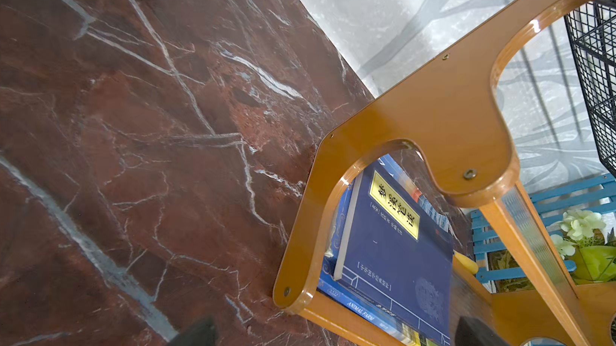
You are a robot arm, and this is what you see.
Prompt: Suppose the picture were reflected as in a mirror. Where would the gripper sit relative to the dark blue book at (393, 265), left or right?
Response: right

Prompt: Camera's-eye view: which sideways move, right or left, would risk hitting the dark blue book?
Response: right

